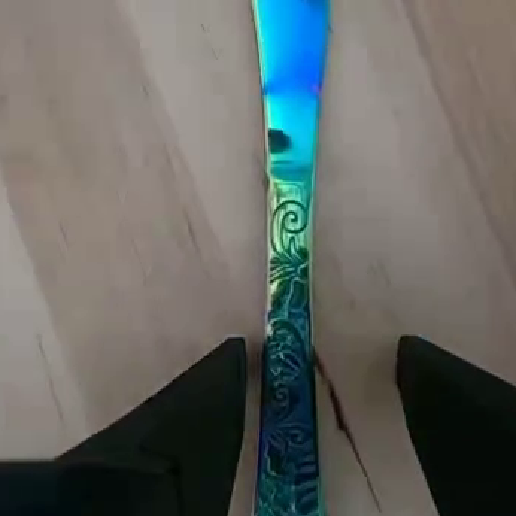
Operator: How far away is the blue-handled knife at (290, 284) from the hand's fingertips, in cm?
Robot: 1.9 centimeters
